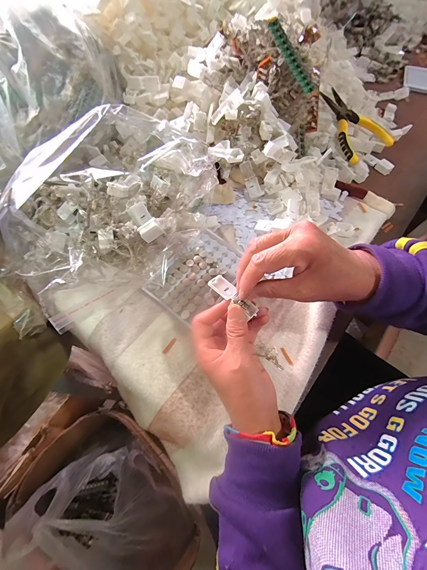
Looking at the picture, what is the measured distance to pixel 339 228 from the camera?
39.3cm

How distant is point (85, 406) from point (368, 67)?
44.45 inches

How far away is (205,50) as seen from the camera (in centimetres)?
42.0

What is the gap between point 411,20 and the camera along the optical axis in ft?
2.365

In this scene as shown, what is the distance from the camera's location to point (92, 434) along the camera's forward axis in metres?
0.782

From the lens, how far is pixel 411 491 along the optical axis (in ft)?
0.641

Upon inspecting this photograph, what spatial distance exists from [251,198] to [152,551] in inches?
30.54

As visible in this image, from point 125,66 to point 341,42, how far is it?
1.636ft

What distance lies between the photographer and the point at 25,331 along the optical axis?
306mm

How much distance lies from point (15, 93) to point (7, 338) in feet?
1.013

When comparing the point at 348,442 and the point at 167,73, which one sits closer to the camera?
the point at 348,442

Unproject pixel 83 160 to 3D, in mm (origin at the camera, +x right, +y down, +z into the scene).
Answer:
(-202, -192, 412)

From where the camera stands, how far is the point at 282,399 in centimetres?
30.0

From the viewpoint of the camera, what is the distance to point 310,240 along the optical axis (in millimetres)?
216

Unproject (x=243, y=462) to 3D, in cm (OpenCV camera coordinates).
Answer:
(2.6, 15.7, 23.6)

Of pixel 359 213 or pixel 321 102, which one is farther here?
pixel 321 102

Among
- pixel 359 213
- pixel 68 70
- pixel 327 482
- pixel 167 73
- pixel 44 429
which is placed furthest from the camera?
pixel 44 429

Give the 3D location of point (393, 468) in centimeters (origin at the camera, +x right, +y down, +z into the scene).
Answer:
(14.8, 15.1, 21.8)

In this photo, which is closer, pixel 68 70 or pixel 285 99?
pixel 68 70

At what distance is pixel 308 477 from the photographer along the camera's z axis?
23.4 centimetres

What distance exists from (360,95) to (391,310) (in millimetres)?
519

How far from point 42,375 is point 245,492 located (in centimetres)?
32.7

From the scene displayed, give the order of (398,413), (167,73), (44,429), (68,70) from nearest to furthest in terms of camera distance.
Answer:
(398,413) < (68,70) < (167,73) < (44,429)
